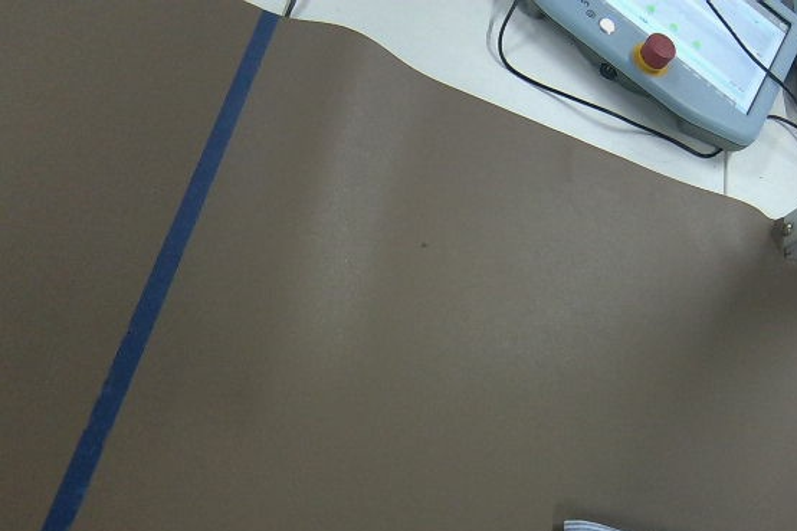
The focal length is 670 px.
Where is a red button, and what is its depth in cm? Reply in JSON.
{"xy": [656, 51], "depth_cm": 58.0}
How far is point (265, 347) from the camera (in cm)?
32.4
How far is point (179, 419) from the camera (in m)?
0.300
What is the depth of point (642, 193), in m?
0.443
